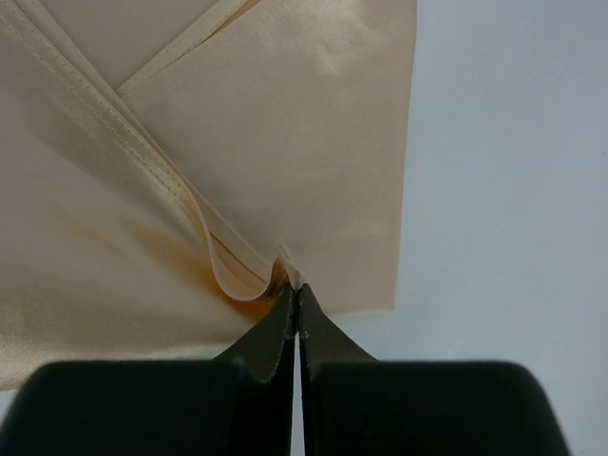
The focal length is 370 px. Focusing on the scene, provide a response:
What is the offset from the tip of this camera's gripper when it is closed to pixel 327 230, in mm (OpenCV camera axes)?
(14, -20, 34)

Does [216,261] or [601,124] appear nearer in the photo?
[216,261]

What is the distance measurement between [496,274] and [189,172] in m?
0.209

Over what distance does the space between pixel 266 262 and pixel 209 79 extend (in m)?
0.082

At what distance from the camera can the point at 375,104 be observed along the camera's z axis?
188mm

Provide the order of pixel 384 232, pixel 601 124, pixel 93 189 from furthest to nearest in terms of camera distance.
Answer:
pixel 601 124, pixel 384 232, pixel 93 189

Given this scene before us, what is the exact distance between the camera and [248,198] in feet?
0.536

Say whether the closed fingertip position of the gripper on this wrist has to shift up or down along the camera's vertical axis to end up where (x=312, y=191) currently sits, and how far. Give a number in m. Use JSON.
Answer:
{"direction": "up", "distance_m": 0.038}

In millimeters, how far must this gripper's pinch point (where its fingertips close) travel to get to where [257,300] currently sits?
26

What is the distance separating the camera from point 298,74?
0.169 meters

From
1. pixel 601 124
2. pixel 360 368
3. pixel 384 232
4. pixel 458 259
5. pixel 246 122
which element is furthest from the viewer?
pixel 601 124

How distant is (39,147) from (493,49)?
246 mm

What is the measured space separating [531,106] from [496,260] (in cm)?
10.6

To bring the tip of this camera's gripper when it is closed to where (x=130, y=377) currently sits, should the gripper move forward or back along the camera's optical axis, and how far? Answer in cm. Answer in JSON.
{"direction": "back", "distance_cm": 11.7}

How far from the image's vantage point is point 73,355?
0.473 feet

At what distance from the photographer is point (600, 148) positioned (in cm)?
28.8

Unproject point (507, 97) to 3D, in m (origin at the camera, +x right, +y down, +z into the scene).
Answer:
(0.132, -0.085, 0.237)

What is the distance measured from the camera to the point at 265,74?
0.163m

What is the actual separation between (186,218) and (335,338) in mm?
92

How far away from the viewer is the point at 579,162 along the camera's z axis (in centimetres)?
27.7

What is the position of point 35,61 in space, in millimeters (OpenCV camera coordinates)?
(-93, -58, 128)

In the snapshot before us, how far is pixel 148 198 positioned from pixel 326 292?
0.095 metres

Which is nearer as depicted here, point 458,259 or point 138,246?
point 138,246

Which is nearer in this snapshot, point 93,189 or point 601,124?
point 93,189

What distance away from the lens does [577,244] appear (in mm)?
287

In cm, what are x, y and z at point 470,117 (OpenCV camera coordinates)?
(10.2, -6.8, 22.4)

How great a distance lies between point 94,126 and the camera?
137 millimetres
